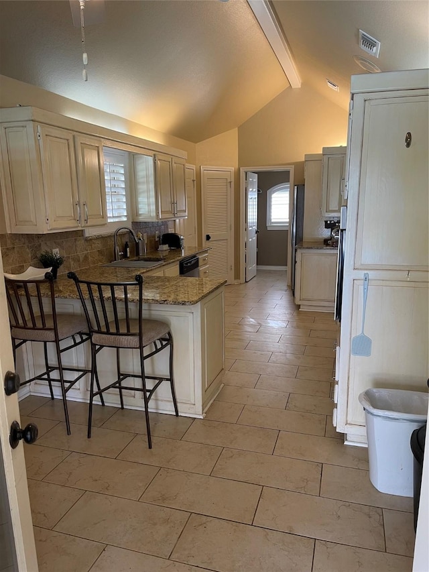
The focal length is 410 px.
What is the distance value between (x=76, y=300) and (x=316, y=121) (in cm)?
533

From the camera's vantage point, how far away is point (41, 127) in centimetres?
299

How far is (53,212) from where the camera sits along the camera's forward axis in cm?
316

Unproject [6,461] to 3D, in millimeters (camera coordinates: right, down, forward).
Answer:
(-538, 454, 1053)

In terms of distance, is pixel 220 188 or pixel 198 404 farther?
pixel 220 188

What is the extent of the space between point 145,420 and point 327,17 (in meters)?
3.45

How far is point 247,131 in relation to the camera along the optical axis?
7.20m

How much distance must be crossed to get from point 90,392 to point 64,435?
32 centimetres

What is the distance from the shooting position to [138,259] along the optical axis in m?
4.71

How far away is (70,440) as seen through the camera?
2.70 m

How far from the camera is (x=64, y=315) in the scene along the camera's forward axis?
3039 mm

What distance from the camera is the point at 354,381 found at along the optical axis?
8.23 ft

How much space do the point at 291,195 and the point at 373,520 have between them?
572cm

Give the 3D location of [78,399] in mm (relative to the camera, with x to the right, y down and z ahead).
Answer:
(-1093, 908, 3264)

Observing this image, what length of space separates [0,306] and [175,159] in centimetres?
466

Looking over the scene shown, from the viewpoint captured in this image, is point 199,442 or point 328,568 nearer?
point 328,568

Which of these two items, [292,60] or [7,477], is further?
[292,60]

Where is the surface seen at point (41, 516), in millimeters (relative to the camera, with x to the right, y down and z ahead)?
(-868, 1156, 2049)

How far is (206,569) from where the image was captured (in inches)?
68.1

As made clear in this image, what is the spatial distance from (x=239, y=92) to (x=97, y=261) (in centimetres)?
321

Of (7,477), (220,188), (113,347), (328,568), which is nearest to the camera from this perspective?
(7,477)

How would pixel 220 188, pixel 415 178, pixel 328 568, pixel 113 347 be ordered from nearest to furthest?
pixel 328 568 → pixel 415 178 → pixel 113 347 → pixel 220 188

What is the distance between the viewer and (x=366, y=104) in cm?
220
